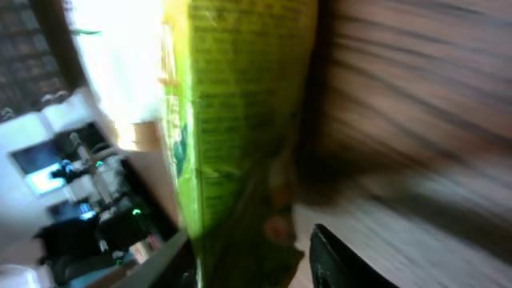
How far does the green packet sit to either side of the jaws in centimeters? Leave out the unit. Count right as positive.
-0.4
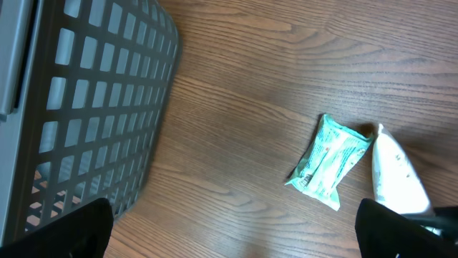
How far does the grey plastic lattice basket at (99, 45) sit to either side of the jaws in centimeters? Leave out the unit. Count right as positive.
-11.3
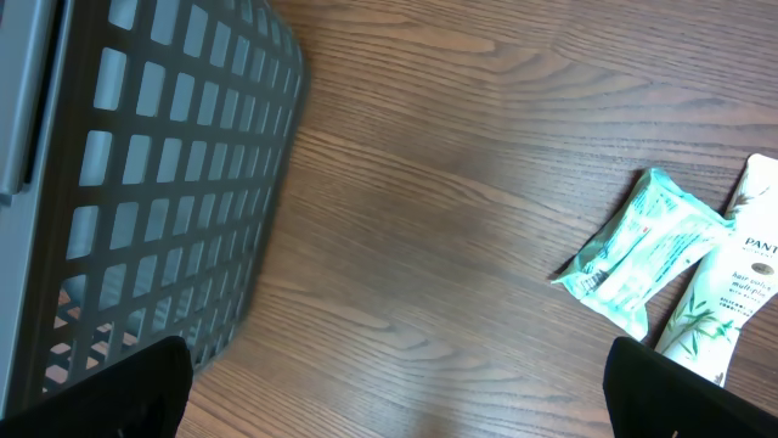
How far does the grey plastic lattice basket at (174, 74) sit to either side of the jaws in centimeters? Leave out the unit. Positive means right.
-11.3
